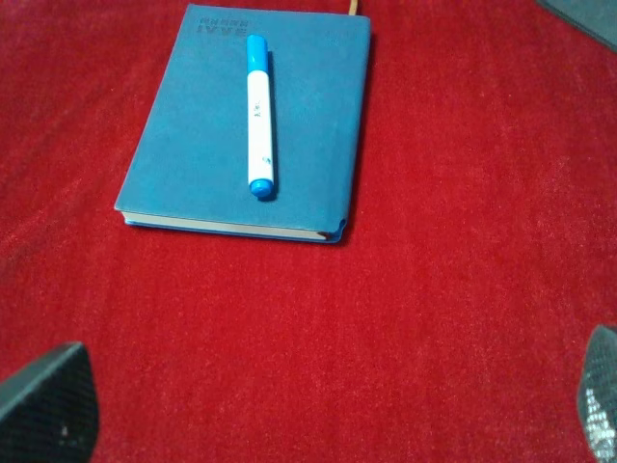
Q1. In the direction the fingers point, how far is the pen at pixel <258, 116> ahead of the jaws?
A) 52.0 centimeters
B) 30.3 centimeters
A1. B

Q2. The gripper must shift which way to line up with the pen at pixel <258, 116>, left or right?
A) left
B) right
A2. A

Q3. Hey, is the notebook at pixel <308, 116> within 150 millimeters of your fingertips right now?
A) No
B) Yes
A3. A

